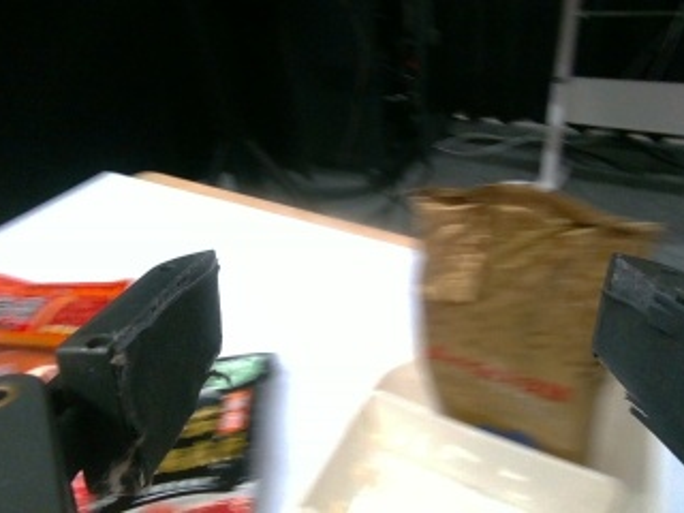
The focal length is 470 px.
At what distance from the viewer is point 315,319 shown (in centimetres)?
39.9

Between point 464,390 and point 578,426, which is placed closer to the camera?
point 578,426

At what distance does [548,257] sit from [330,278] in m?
0.284

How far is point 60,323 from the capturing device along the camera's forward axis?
16.76 inches

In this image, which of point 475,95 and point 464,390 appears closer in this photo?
point 464,390

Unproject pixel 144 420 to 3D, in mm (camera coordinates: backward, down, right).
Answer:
(-69, 24, -29)

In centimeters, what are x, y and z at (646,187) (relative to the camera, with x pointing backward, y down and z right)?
(-156.2, -24.1, 105.8)

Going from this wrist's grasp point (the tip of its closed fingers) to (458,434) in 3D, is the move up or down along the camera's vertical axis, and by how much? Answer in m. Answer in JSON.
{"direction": "down", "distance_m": 0.083}

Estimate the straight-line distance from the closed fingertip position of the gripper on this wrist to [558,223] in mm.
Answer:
85

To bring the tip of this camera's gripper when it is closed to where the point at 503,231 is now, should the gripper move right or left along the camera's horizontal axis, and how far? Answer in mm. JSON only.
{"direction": "right", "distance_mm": 50}

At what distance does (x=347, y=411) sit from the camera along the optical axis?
1.056 feet

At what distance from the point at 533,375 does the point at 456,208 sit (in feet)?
0.258

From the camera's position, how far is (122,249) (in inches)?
20.98

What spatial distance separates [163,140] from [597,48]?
1.483 meters

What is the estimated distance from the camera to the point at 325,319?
397 mm

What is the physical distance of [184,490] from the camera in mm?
270

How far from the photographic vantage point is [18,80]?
3.708 feet

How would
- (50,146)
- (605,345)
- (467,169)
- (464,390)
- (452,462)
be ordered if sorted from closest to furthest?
(605,345), (464,390), (452,462), (50,146), (467,169)

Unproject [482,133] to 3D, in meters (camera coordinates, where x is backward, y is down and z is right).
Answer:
(-2.052, -0.550, 0.628)

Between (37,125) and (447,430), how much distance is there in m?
1.325

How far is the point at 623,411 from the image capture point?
0.670 feet

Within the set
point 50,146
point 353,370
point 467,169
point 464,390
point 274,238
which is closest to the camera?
point 464,390

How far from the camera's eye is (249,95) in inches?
61.96

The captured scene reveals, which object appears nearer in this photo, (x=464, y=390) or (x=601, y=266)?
(x=601, y=266)

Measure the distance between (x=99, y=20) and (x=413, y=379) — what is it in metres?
1.394

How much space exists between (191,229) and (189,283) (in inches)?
19.20

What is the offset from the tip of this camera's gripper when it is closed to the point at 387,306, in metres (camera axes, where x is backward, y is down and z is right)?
(-0.285, 0.035, 0.026)
